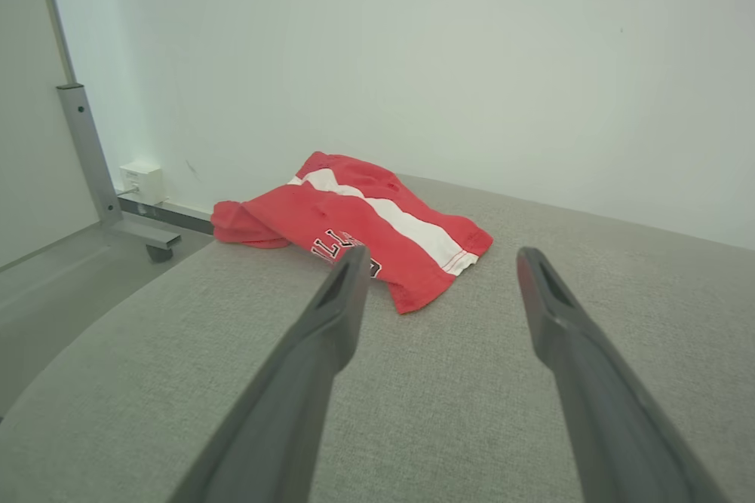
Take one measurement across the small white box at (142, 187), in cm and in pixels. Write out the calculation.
Actual span ≈ 10.7 cm
Edges: (139, 161), (145, 204)
Span in pixels = √((145 − 139)² + (204 − 161)²) = 43 px
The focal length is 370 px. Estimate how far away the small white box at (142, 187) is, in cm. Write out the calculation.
Depth = focal length × actual span / span in pixels = 370 × 10.7 / 43 = 92.1 cm
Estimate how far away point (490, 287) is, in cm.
31.9
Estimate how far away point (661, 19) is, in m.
0.546
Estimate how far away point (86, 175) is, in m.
0.769
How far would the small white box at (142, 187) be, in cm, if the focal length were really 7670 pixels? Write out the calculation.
Depth = focal length × actual span / span in pixels = 7670 × 10.7 / 43 = 1908.6 cm
